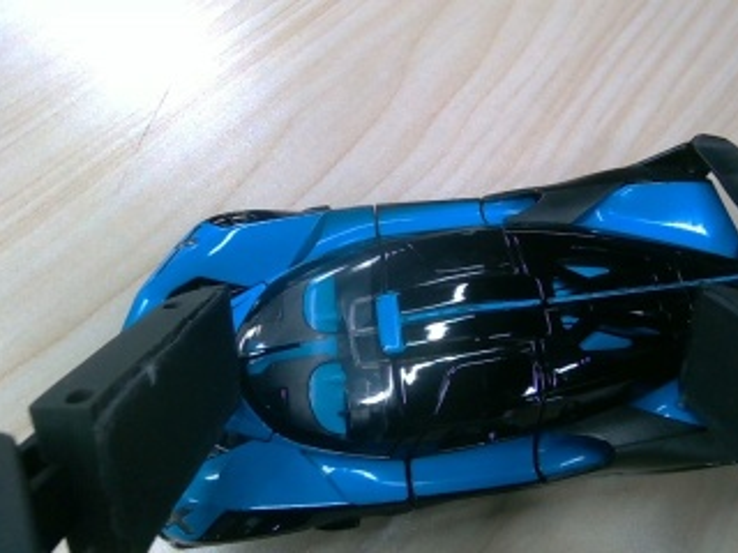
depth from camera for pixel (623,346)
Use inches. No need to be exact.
I'd estimate 4 inches.
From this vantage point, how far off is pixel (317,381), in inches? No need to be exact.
The depth is 4 inches.
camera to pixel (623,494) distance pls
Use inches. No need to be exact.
Roughly 4 inches.
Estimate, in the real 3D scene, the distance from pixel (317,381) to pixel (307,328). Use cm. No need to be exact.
Approximately 1 centimeter.
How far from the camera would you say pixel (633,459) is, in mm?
Pixel (633,459) sits about 90 millimeters away.
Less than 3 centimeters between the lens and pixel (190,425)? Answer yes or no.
no
